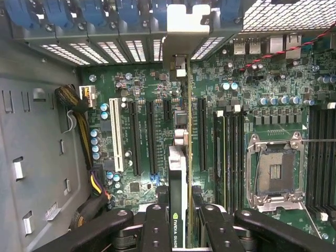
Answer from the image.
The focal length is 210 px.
Could you estimate how far the motherboard seen at x=262, y=73 is from the camera, in mm? Tell me briefly. -> Looks like 250 millimetres.
The spot at x=10, y=44: less than 220 millimetres from camera? Write 1 for yes and 0 for no. -> 1
If you measured straight from the spot at x=101, y=110 to the motherboard seen at x=262, y=73 with a ruler, what would you get, in mm? Tell me briefly. -> Straight line: 199 millimetres.
Quick one: depth of the spot at x=101, y=110, in mm? Tell me briefly. -> 243 millimetres, roughly.
